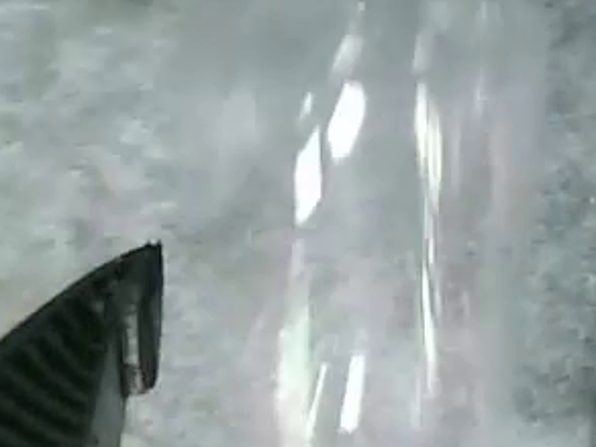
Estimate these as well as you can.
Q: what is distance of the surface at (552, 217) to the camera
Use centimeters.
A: 16.6
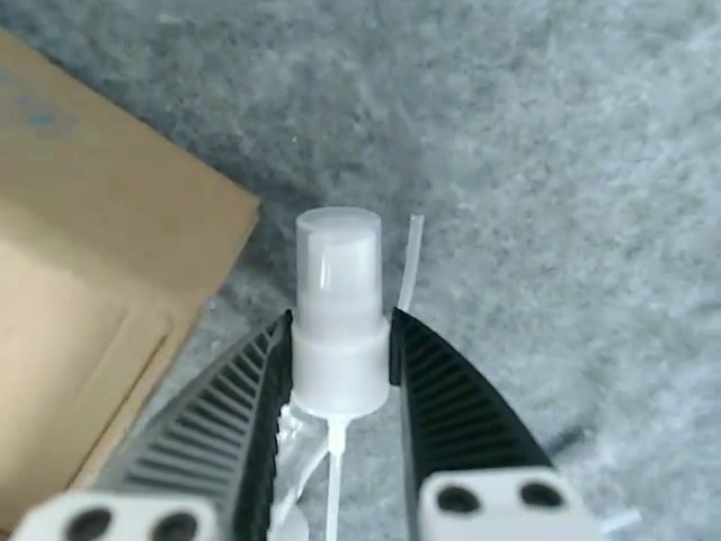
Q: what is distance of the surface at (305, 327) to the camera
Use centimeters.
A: 11.7
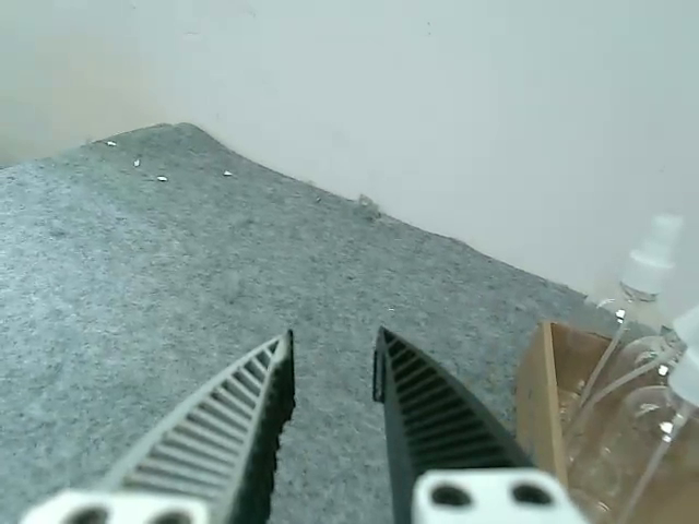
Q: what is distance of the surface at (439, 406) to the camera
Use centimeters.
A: 10.5
